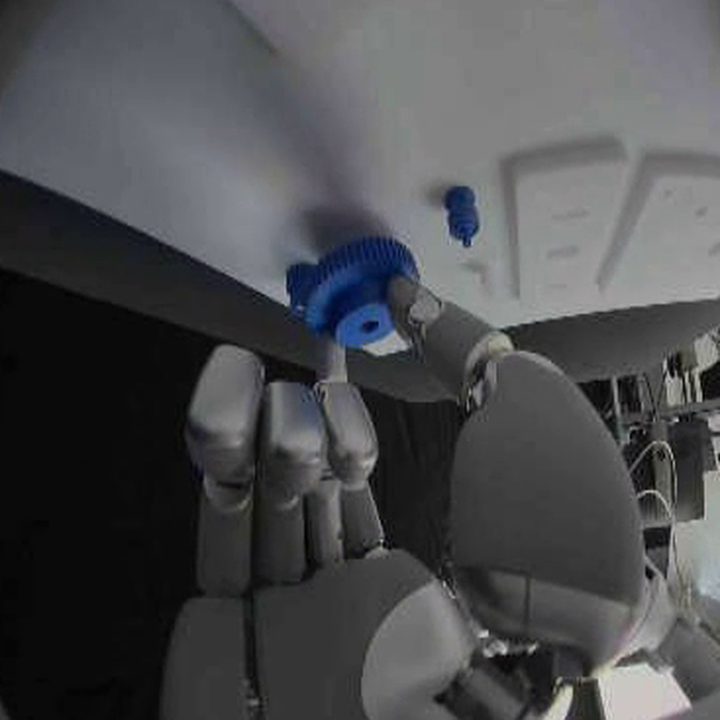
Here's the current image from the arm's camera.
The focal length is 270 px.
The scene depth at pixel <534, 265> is 0.133 meters.
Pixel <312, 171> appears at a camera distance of 0.099 meters.
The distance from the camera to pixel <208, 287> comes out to 0.177 meters.
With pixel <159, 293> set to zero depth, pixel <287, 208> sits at -0.058 meters.
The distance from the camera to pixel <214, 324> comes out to 0.237 meters.
